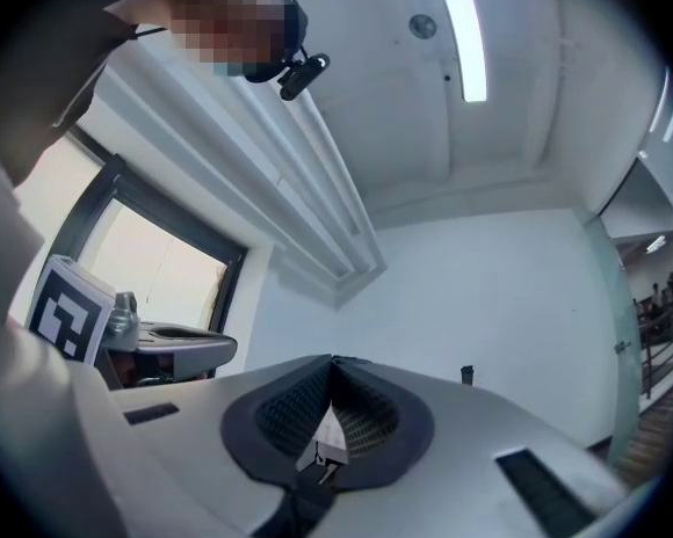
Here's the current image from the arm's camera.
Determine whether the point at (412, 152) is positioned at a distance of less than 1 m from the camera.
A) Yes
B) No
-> B
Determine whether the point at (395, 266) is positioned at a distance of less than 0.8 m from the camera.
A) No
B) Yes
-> A
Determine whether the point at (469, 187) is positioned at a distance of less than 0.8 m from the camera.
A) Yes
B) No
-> B
